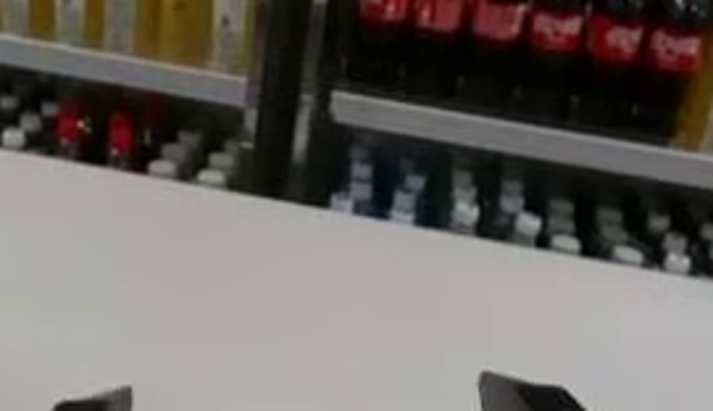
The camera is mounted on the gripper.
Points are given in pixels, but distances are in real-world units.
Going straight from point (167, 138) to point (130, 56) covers 18.8 centimeters.
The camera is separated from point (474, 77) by 111.3 centimeters.
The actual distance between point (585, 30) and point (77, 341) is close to 81.4 centimeters.
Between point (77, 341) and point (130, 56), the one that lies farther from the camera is point (130, 56).
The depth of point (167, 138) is 129.0 centimeters.
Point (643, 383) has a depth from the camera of 49.8 centimeters.
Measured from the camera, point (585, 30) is 108.2 centimeters away.
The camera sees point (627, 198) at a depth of 133.6 centimeters.
